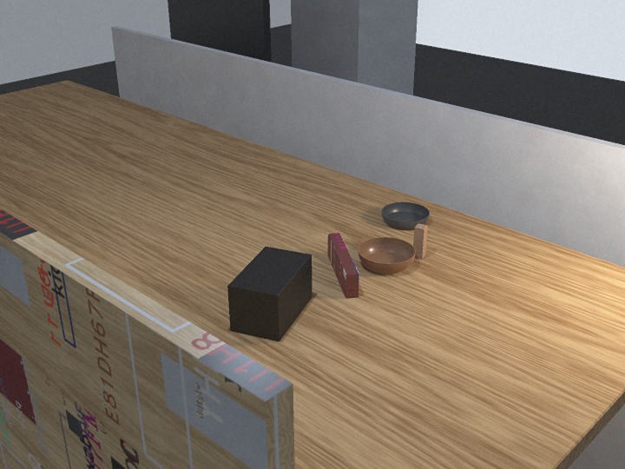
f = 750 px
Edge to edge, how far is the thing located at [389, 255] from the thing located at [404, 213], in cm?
8 centimeters.
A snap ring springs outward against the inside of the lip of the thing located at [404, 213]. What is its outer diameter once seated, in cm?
8 centimeters.
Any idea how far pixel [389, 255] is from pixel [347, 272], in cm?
15 centimeters.
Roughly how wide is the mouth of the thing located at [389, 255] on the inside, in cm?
9 centimeters.
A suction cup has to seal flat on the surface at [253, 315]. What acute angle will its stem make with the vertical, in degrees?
90°.
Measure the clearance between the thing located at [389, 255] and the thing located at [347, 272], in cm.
2 centimeters.
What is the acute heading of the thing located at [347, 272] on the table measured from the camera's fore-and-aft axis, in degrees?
10°.
